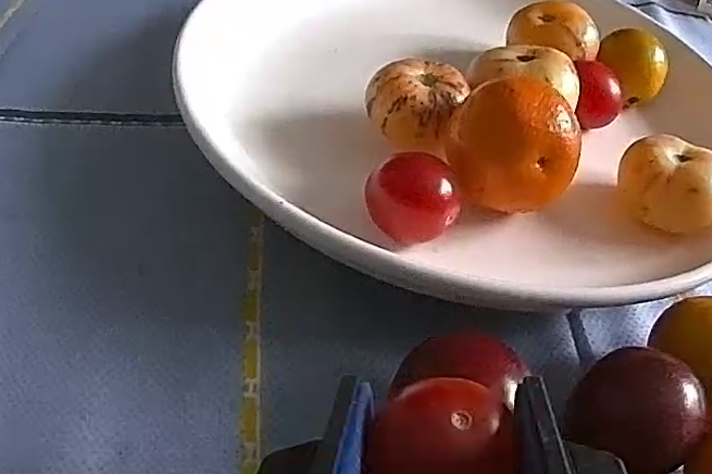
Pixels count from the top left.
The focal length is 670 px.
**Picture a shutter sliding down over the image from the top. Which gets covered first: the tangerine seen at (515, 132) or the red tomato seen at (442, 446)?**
the tangerine

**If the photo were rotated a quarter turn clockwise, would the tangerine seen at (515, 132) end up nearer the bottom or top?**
bottom

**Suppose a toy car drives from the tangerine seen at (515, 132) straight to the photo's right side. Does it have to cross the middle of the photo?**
no

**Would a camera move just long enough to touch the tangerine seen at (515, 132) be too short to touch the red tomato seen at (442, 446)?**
no

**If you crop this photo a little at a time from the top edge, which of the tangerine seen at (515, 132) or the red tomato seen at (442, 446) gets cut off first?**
the tangerine

